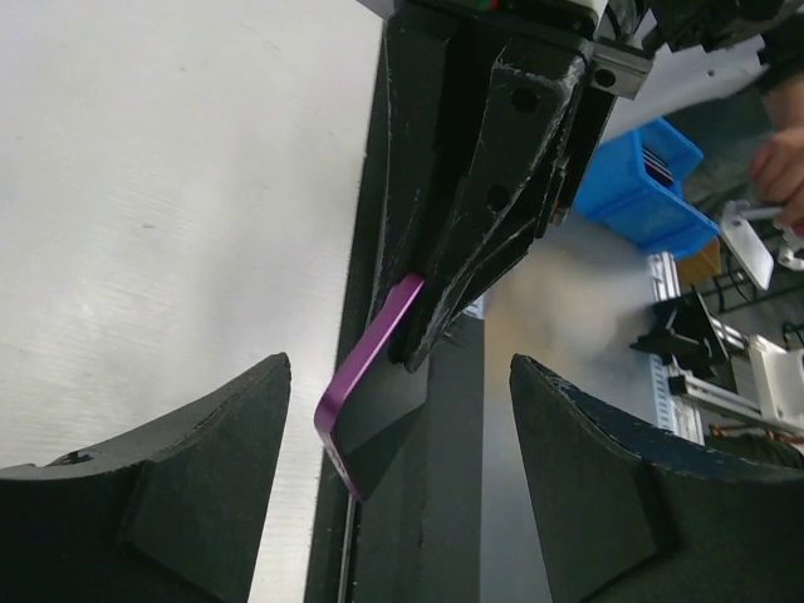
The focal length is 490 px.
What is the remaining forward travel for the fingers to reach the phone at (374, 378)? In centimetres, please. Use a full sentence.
The forward distance from the fingertips along the approach axis to the phone at (374, 378) is 1.2 cm.
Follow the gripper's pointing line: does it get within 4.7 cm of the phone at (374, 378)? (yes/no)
Yes
